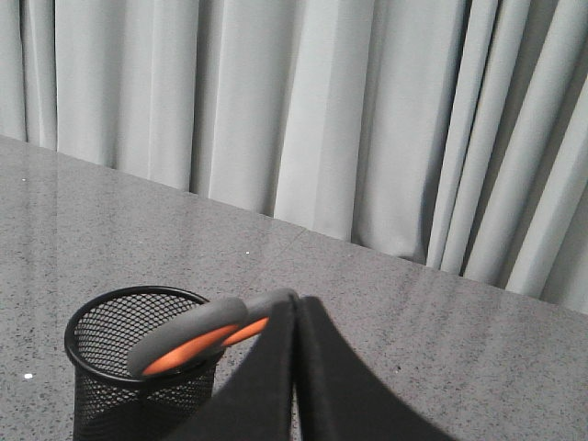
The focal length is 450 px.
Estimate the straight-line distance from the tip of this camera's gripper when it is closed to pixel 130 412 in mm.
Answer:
161

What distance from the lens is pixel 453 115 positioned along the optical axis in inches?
23.55

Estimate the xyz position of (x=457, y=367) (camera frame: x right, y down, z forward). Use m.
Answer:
(0.157, 0.154, 0.445)

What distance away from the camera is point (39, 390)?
32.7 cm

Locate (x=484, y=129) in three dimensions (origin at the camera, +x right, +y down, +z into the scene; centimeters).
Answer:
(24.2, -10.6, 58.6)

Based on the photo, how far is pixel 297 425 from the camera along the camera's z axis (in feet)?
1.110

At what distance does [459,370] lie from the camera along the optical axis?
0.443 meters

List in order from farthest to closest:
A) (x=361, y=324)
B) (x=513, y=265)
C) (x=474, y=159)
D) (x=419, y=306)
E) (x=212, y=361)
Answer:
(x=513, y=265)
(x=474, y=159)
(x=419, y=306)
(x=361, y=324)
(x=212, y=361)

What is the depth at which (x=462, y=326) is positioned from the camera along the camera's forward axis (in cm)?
52.0

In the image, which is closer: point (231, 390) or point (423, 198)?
point (231, 390)

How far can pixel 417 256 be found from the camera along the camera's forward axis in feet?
2.241

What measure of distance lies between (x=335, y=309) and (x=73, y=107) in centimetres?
60.0

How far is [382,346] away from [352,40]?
1.318 feet

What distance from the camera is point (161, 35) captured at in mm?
687

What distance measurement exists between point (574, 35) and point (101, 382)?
1.947ft

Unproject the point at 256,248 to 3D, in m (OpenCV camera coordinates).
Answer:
(-0.056, 0.051, 0.613)

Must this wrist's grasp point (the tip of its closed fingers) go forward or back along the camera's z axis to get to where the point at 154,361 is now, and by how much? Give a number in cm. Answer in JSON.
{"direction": "forward", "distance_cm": 4.8}

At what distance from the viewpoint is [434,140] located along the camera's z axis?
2.033ft

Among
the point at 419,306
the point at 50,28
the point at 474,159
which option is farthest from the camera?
the point at 50,28

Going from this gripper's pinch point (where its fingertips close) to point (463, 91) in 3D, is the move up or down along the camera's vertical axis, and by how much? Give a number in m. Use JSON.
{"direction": "up", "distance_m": 0.185}

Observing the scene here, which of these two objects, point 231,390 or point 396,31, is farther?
point 396,31

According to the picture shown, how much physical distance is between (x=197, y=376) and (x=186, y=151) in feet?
1.861

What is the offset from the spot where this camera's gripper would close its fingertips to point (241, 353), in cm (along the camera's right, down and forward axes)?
(-5.2, 9.7, 29.1)

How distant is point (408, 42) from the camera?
606 millimetres

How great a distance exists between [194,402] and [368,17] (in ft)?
1.772

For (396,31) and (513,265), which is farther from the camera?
(513,265)

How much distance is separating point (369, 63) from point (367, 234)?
25.9cm
